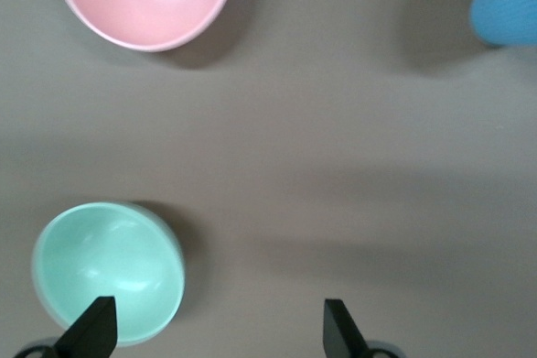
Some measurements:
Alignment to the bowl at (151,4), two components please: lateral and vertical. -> left: 6.7 cm; up: 18.8 cm
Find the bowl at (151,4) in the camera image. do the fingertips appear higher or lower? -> lower
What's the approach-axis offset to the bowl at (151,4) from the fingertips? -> 15.4 cm
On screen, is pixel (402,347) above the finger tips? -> no
